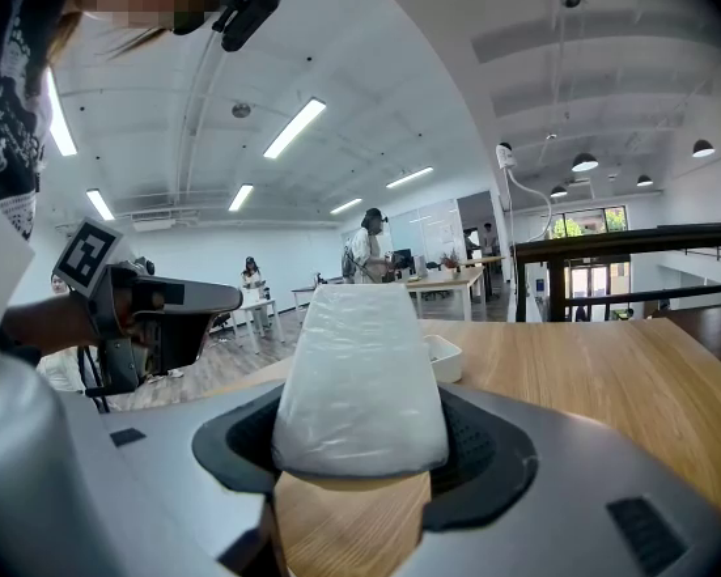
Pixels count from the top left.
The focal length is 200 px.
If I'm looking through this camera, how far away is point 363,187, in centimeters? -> approx. 586.3 cm
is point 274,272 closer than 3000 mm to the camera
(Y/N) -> N
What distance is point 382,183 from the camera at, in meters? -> approx. 5.582 m
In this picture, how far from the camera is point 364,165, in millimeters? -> approx. 4755 mm
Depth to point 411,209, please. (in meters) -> approx. 5.267 m
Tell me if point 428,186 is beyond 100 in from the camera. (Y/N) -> Y
